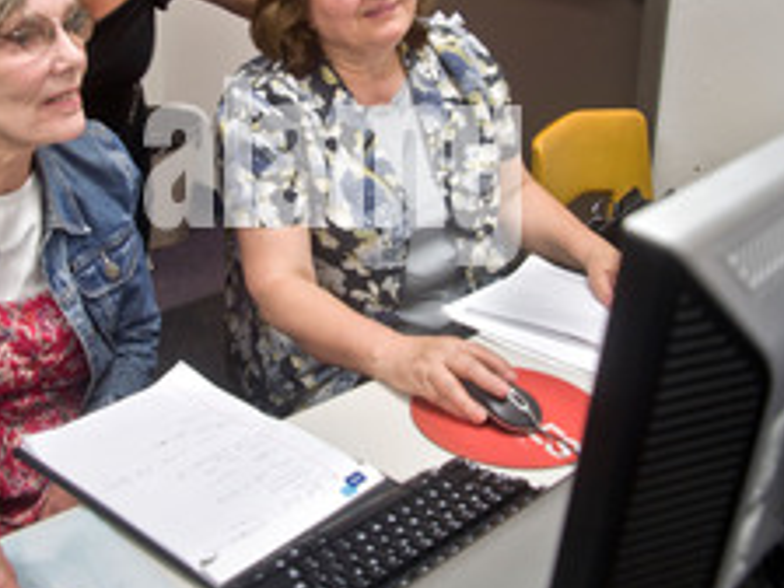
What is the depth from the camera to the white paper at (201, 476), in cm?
116.5
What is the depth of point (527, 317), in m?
1.570
